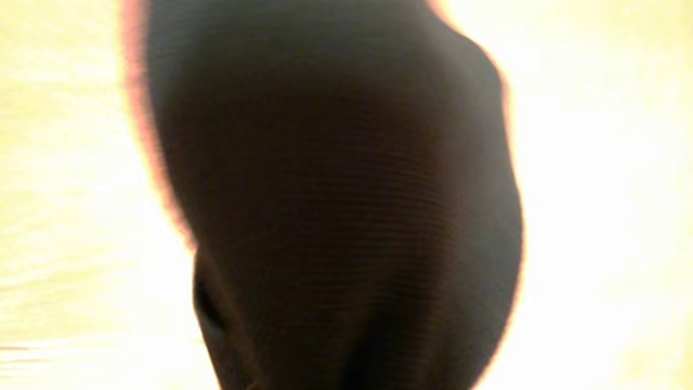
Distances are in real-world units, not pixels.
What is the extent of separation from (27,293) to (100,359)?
7.6 centimetres

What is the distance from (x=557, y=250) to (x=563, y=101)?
134 millimetres

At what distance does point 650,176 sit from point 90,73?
19.38 inches

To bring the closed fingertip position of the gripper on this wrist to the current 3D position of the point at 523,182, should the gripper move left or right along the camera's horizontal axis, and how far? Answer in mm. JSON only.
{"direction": "right", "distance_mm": 155}

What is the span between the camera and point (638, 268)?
0.315 metres

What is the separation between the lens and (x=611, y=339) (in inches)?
12.27

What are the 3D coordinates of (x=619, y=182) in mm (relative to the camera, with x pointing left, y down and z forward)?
(-247, -12, 315)

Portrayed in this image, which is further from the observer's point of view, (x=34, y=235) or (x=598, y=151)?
(x=598, y=151)

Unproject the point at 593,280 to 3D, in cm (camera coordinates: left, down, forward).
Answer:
(-22.0, 7.5, 31.2)

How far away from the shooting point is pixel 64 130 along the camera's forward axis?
27.8cm

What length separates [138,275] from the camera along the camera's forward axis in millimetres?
280

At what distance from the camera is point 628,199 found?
316mm

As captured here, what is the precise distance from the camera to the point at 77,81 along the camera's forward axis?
0.280m

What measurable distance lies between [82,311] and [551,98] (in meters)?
0.433

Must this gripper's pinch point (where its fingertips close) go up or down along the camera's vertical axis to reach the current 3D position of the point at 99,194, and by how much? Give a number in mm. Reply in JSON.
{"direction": "up", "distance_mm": 35}

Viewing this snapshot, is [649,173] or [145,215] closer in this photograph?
[145,215]

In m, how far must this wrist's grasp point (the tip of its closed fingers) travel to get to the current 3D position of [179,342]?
0.246

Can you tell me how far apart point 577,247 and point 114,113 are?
1.347ft

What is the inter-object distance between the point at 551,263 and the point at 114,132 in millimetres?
386

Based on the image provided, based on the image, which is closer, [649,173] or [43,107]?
[43,107]

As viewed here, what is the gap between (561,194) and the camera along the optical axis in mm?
311

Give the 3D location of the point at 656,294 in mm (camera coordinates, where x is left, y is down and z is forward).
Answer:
(-280, 89, 316)

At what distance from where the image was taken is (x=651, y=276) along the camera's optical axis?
31.6 centimetres

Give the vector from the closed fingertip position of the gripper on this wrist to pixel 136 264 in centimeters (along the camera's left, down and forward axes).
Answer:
(16.9, 2.2, 18.5)

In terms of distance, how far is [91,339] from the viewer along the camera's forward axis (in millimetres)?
276
